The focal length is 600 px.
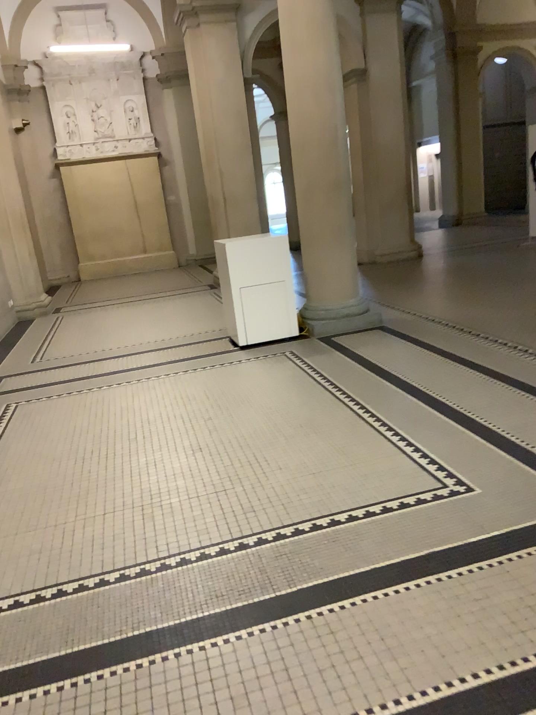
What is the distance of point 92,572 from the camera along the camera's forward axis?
2369mm

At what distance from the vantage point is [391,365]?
449 centimetres

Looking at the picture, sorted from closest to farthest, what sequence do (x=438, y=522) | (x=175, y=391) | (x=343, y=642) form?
(x=343, y=642), (x=438, y=522), (x=175, y=391)

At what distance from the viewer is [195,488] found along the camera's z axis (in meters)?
2.96

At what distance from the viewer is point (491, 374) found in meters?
4.03

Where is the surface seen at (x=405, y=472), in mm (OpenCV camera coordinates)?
(649, 558, 2852)

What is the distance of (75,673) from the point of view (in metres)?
1.85

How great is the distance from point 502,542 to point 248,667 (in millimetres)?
1051

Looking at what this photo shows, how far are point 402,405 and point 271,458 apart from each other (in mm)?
988

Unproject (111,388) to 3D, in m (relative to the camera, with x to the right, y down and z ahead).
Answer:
(-1.30, 0.27, 4.93)

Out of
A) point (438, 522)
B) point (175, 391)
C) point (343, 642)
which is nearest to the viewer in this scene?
point (343, 642)

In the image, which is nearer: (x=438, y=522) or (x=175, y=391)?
(x=438, y=522)

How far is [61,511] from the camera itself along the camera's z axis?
291 cm

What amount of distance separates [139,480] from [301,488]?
887 millimetres

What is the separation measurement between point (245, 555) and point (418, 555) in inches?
26.2

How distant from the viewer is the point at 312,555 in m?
2.30

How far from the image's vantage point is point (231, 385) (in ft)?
15.0

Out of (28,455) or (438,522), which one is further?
(28,455)

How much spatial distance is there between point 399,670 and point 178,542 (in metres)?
1.11

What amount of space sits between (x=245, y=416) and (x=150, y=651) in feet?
6.75

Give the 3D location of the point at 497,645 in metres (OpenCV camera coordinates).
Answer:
(0.66, 0.84, 1.74)

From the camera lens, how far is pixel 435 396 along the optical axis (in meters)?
3.76
